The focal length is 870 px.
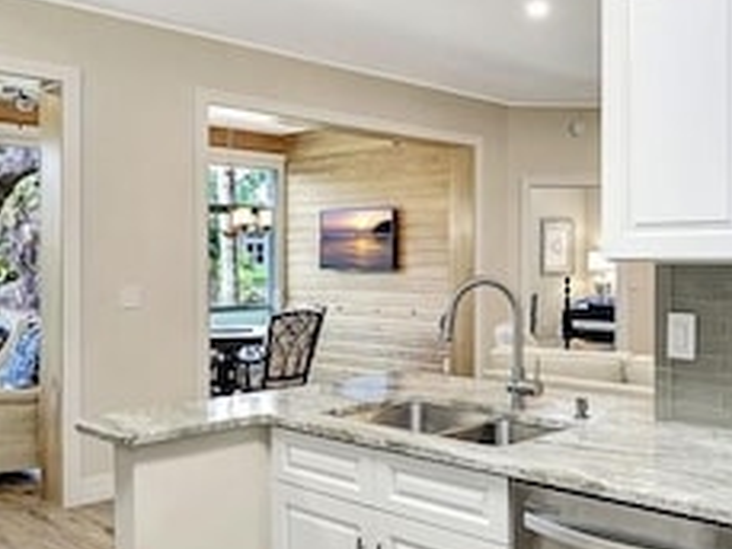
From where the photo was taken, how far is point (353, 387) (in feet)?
9.90

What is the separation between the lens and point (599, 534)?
5.80ft

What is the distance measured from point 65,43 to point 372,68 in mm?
2222

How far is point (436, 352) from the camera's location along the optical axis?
8.06 m

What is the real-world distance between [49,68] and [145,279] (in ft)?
4.03

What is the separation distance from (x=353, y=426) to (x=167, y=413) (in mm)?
592

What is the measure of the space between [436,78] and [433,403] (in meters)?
4.38

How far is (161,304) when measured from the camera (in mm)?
5150

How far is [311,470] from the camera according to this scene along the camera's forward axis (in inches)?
98.0

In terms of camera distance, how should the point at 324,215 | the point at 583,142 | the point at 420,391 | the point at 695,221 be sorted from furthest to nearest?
the point at 324,215, the point at 583,142, the point at 420,391, the point at 695,221

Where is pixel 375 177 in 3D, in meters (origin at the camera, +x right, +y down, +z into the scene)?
(0.15, -0.98, 8.67)

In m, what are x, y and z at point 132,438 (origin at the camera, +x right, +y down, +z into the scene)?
(-0.58, 0.42, 2.33)

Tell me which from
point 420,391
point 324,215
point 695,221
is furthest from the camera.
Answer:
point 324,215

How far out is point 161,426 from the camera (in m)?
2.41

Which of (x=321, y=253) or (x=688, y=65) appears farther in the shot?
(x=321, y=253)

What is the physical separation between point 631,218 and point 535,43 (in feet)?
12.2

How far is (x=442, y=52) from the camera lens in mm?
5796

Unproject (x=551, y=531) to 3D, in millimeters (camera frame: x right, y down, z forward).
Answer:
(410, 554, 1854)

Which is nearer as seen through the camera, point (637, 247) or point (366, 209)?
point (637, 247)

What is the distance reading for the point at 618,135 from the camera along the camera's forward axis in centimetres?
206

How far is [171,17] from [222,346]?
3.15m

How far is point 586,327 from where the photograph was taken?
9506mm
